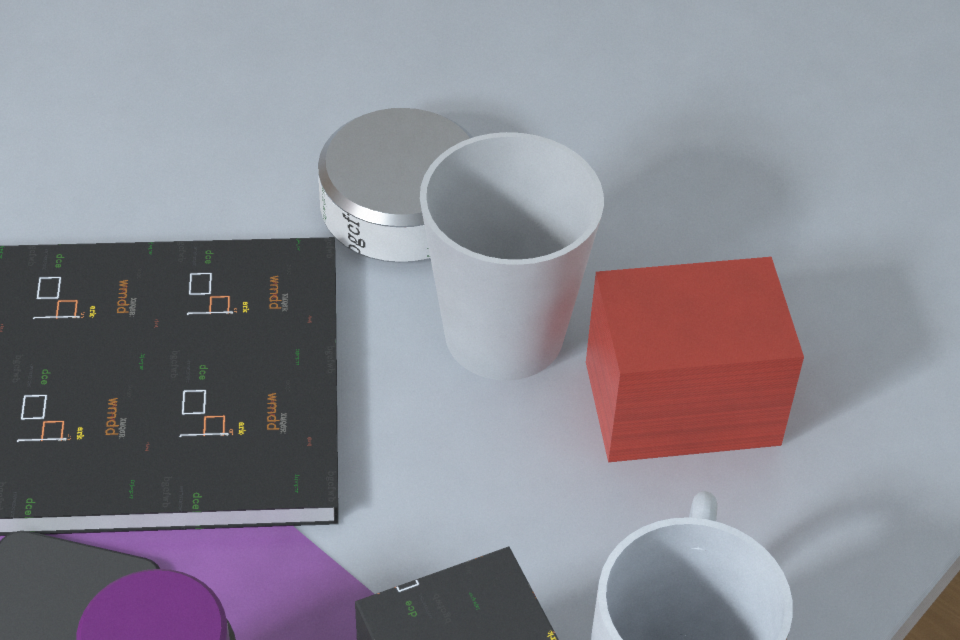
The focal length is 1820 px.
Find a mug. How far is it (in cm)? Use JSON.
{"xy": [692, 583], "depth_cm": 73.3}
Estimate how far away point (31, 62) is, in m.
1.014
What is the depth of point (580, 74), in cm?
101.9
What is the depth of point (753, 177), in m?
0.970
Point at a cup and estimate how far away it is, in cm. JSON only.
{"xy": [515, 221], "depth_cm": 87.9}
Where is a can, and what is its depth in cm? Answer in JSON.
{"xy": [382, 180], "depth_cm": 91.2}
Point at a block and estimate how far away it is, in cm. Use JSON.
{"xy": [691, 358], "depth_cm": 80.2}
